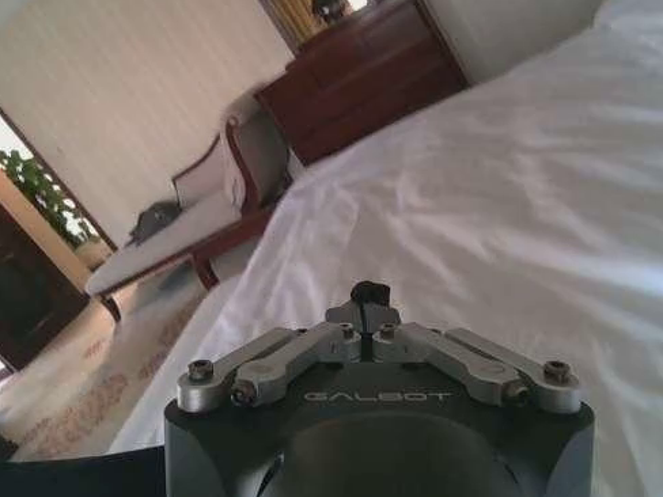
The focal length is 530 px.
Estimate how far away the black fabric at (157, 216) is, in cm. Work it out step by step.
Actual size: about 44.4 cm
Opposite edges: (130, 235), (176, 204)
Size in the image = sqrt((176 - 130)^2 + (235 - 204)^2) = 55 px
Depth = focal length * actual size / size in the image = 530 * 44.4 / 55 = 427.9 cm
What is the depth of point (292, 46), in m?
3.56
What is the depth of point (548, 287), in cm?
67.3
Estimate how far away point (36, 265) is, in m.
4.84
